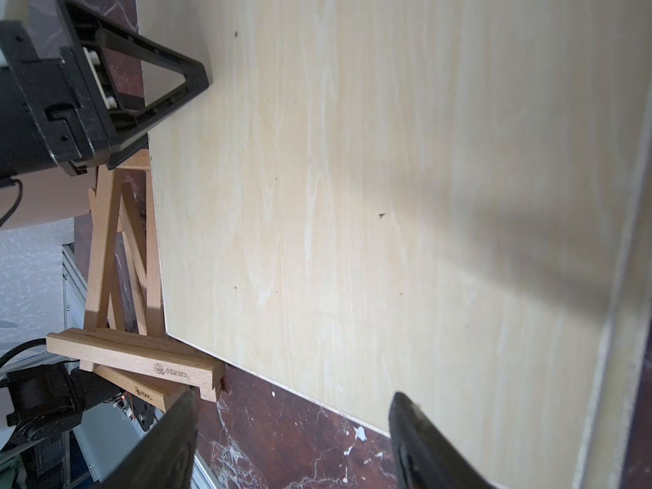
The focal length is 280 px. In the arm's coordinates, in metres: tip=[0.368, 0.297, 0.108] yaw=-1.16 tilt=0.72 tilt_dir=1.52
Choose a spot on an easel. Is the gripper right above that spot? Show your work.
Easel: at (146, 362)
Spot straight below the gripper: (377, 324)
Offset right in the image ≈ -0.210 m
Offset up in the image ≈ -0.083 m
Image right, in the arm's axes = (cos(yaw), sin(yaw)) = (cos(-1.16), sin(-1.16)) = (0.399, -0.917)
Image up, in the arm's axes = (-sin(yaw), cos(yaw)) = (0.917, 0.399)
Move = offset right · image right + offset up · image up = -0.210 · (0.399, -0.917) + (-0.083) · (0.917, 0.399) = (-0.160, 0.159) m
Goal = tip + move = (0.368, 0.297) + (-0.160, 0.159) = (0.208, 0.456) m
Distance to move = √((-0.160)² + 0.159²) = 0.226 m
Lined up (within 0.02 m)? 0.226 ≥ 0.02, so no
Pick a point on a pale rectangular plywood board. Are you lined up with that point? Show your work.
Pale rectangular plywood board: at (415, 170)
Spot straight below the gripper: (377, 324)
Offset right in the image ≈ 0.014 m
Offset up in the image ≈ 0.078 m
Image right, in the arm's axes = (cos(yaw), sin(yaw)) = (cos(-1.16), sin(-1.16)) = (0.399, -0.917)
Image up, in the arm's axes = (-sin(yaw), cos(yaw)) = (0.917, 0.399)
Move = offset right · image right + offset up · image up = 0.014 · (0.399, -0.917) + 0.078 · (0.917, 0.399) = (0.077, 0.018) m
Goal = tip + move = (0.368, 0.297) + (0.077, 0.018) = (0.445, 0.315) m
Distance to move = √(0.077² + 0.018²) = 0.079 m
Lined up (within 0.02 m)? 0.079 ≥ 0.02, so no
